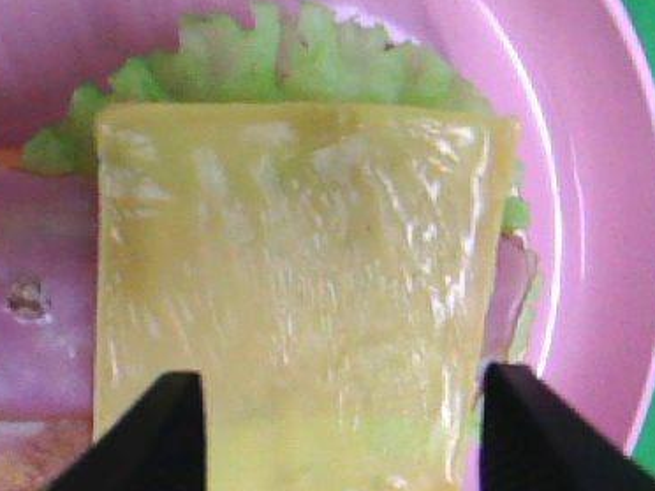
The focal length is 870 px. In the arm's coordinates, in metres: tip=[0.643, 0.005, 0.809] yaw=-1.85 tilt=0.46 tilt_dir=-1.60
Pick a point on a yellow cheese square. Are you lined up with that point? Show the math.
Yellow cheese square: pixel (296, 252)
Spot straight below the gripper: (230, 319)
Offset right in the image ~ 0.013 m
Offset up in the image ~ 0.011 m
Image right, in the arm's axes = (cos(yaw), sin(yaw)) = (cos(-1.85), sin(-1.85)) = (-0.276, -0.961)
Image up, in the arm's axes = (-sin(yaw), cos(yaw)) = (0.961, -0.276)
Move = offset right * image right + offset up * image up = 0.013 * (-0.276, -0.961) + 0.011 * (0.961, -0.276) = (0.007, -0.016) m
Goal = tip + move = (0.643, 0.005) + (0.007, -0.016) = (0.650, -0.011) m
Length of the move = sqrt(0.007**2 + (-0.016)**2) = 0.017 m
Lined up (within 0.02 m)? 0.017 < 0.02, so yes
